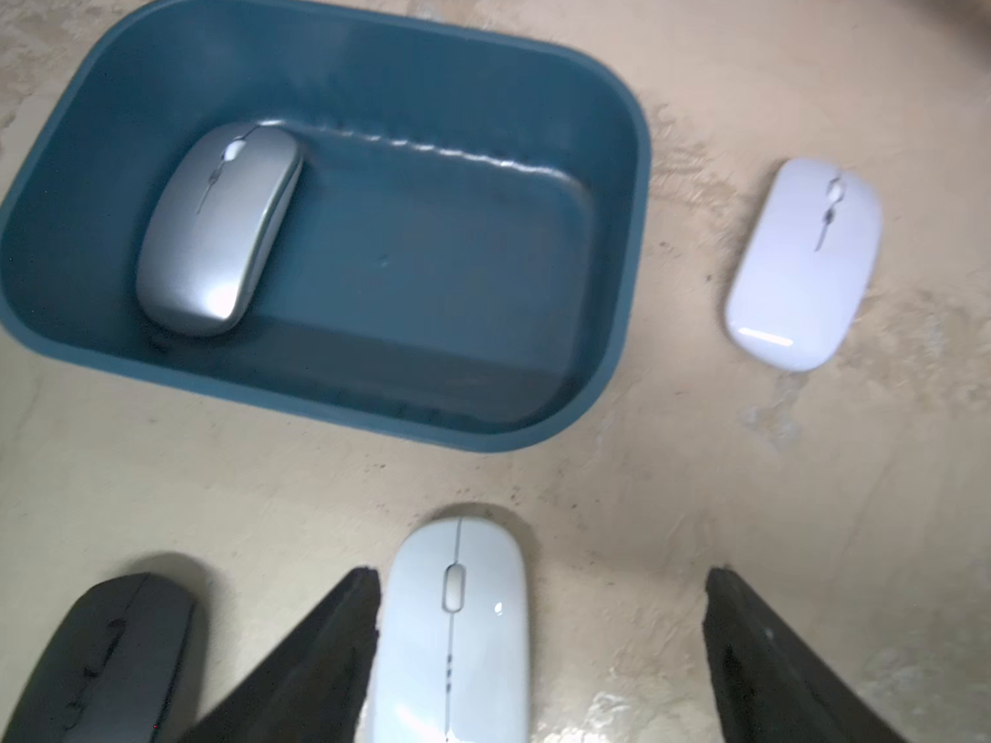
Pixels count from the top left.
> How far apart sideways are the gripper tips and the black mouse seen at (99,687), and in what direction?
168mm left.
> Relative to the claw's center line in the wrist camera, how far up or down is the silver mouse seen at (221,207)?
50mm up.
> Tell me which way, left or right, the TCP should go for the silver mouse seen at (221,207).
Left.
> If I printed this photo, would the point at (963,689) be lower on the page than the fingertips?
Yes.
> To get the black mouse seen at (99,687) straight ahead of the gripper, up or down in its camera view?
Down.
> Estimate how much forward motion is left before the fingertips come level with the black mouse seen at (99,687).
31mm.
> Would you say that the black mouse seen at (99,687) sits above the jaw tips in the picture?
No.
